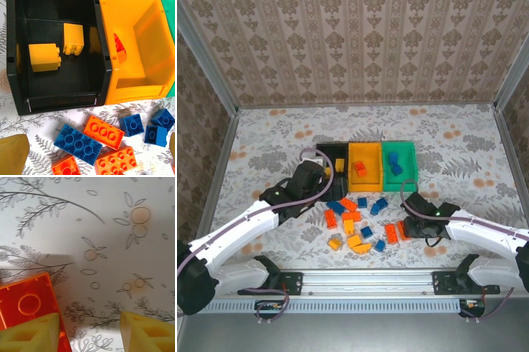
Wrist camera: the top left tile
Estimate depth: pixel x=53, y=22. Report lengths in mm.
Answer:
265 mm.
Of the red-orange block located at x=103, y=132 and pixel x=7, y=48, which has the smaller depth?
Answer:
Pixel x=7, y=48.
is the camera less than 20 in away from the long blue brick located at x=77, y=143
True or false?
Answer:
True.
